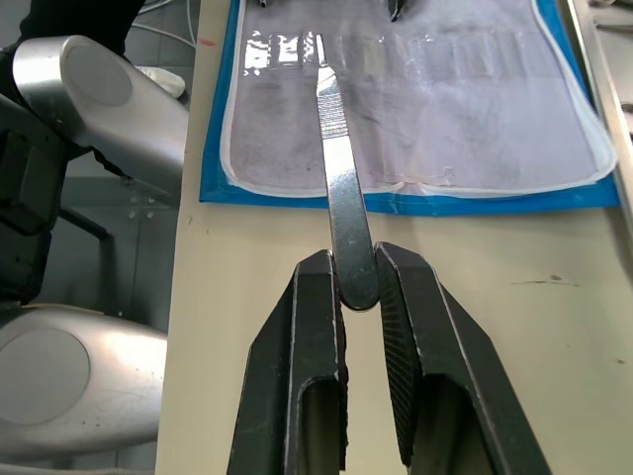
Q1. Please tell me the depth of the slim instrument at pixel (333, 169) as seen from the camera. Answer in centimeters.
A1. 11.1 cm.

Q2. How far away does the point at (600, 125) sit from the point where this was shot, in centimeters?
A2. 19.3 cm.

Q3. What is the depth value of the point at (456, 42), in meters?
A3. 0.211 m.

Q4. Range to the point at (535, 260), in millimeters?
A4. 168 mm.

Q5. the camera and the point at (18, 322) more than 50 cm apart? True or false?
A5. False.

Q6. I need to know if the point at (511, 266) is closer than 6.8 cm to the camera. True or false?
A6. False.

